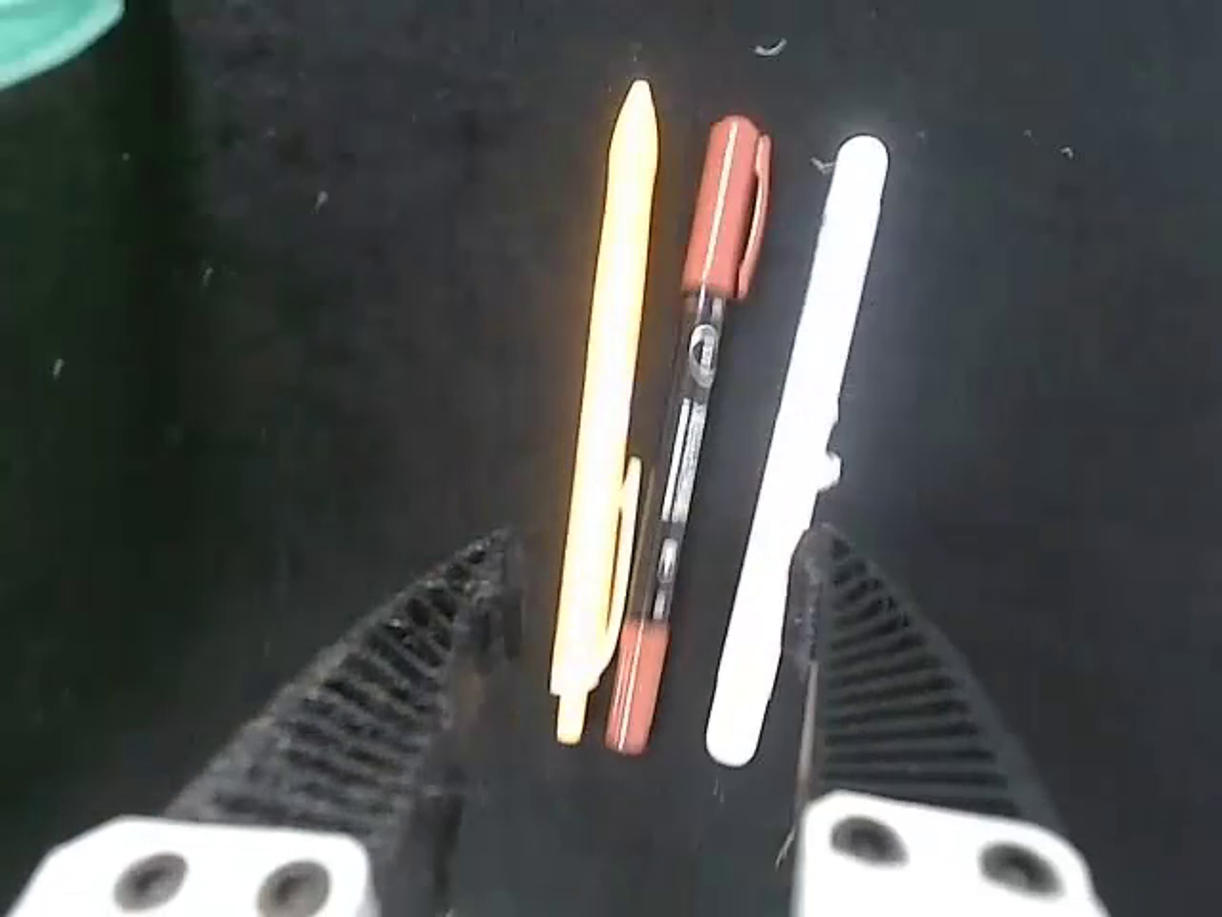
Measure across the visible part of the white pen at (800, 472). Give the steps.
True size ~ 15.1 cm
Edges: (734, 766), (877, 138)
Size in pixels = sqrt((877 - 734)**2 + (766 - 138)**2) = 644 px
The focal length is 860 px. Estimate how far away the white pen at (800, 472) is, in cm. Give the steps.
Depth = focal length * true size / size in pixels = 860 * 15.1 / 644 = 20.2 cm
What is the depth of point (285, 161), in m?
0.20
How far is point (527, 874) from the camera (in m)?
0.19
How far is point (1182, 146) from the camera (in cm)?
22.0
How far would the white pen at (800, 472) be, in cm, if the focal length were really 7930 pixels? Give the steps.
Depth = focal length * true size / size in pixels = 7930 * 15.1 / 644 = 185.9 cm
